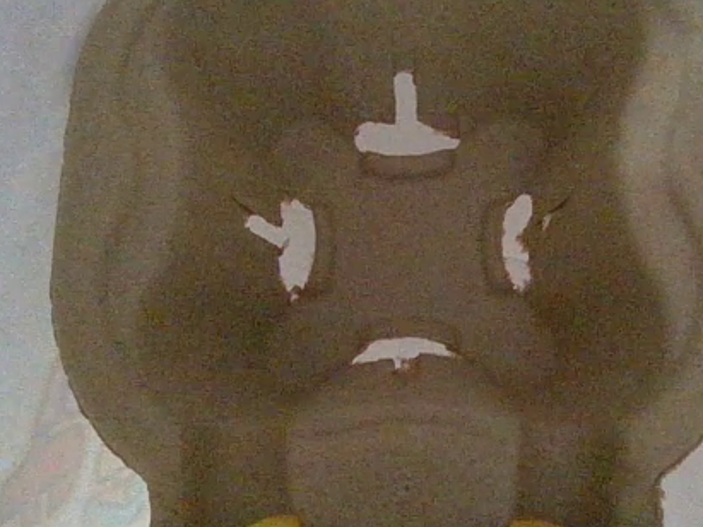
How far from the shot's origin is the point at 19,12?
21.9 centimetres

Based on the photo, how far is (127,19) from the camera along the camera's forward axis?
0.342 ft

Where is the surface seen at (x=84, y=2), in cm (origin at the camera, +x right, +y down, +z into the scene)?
(-8.2, -8.0, 21.9)

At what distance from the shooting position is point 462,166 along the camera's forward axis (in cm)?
13.0

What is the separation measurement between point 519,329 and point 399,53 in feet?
0.179

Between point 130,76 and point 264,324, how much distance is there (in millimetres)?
47

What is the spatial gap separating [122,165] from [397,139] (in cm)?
5.4

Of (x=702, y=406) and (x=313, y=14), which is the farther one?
(x=313, y=14)

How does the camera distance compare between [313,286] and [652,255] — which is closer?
[652,255]

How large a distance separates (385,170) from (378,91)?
15mm

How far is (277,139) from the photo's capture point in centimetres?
13.2

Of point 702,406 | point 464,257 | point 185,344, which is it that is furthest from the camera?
point 464,257

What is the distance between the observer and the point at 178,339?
4.14 inches

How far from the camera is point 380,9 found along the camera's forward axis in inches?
4.60

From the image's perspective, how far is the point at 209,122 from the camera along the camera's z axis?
4.53 inches

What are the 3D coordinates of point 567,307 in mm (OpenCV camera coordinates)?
(37, 7, 112)

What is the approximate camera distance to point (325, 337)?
0.127 m

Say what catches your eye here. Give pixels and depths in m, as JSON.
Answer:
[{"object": "brown moulded-pulp cup carrier", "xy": [404, 236], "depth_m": 0.129}]
